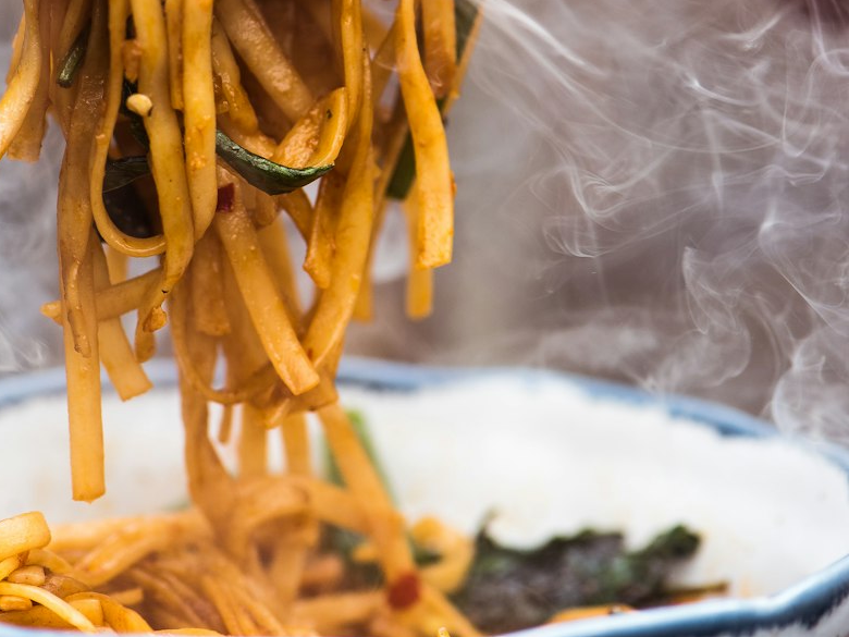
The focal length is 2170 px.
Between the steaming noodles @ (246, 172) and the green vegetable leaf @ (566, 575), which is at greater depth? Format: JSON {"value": "green vegetable leaf"}
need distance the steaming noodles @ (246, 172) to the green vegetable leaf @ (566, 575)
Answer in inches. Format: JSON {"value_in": 4.0}
